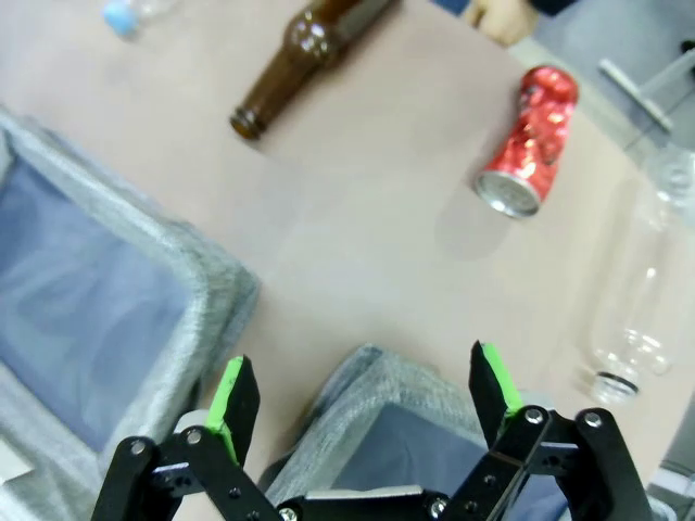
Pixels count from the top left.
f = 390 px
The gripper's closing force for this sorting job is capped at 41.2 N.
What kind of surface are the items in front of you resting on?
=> They are resting on a plain, light beige tabletop.
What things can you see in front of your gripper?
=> Bottles, a crushed can and fabric bins
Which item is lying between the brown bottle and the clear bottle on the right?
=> The crushed red can is lying between them.
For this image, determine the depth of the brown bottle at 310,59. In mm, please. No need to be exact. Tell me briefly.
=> Around 252 mm.
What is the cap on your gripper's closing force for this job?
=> 41.2 N
